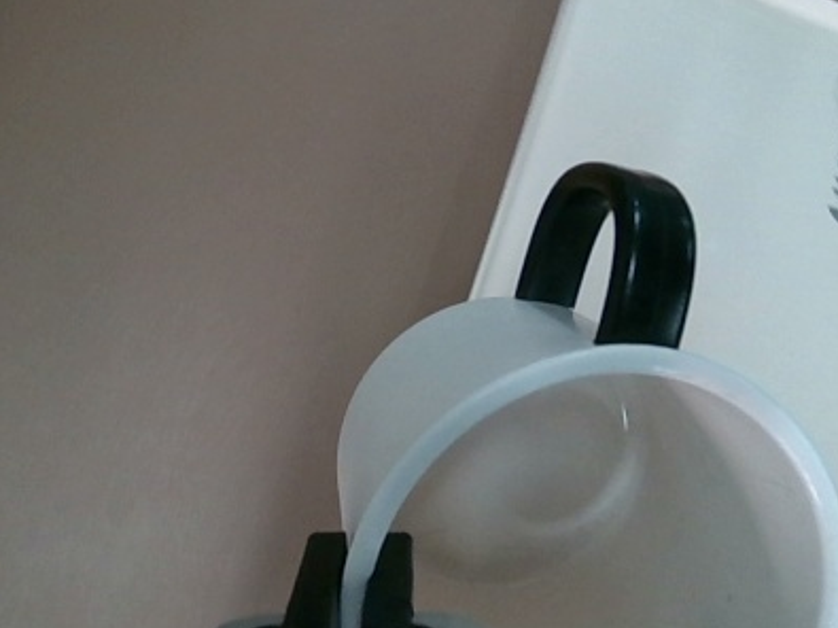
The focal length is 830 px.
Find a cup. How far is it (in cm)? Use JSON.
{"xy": [601, 491], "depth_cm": 22.6}
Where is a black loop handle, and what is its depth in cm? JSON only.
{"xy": [652, 219], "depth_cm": 15.3}
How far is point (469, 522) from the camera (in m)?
0.228
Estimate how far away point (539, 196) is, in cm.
39.5
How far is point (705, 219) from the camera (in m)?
0.406
